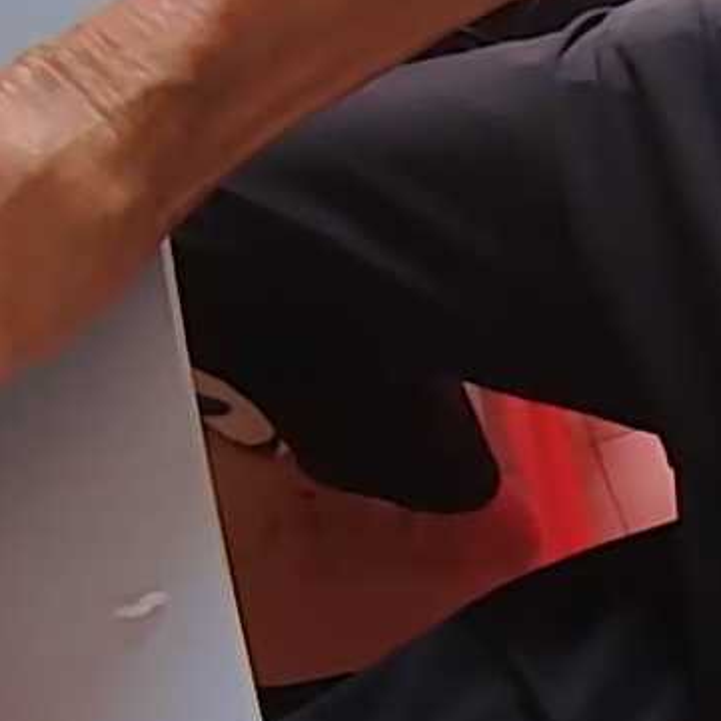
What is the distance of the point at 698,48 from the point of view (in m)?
0.410

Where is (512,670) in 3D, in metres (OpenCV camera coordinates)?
(0.058, 0.117, 0.470)

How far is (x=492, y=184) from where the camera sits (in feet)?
1.550

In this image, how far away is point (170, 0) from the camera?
0.691 ft

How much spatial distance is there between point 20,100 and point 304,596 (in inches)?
31.85

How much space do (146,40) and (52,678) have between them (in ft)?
0.521

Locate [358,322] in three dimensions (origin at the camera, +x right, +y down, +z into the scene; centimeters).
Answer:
(-0.1, -1.6, 47.9)

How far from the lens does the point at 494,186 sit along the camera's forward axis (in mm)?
473

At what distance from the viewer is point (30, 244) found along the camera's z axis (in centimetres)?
19.1

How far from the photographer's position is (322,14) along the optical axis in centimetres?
23.0

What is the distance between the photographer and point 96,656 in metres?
0.300

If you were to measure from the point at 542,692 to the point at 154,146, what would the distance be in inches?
12.48

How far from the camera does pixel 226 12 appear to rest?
0.214 meters

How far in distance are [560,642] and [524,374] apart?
10.3 centimetres

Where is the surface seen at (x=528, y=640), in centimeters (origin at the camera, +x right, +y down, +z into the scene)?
(6.5, 10.7, 47.7)

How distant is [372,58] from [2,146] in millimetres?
84

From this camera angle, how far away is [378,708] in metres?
0.484
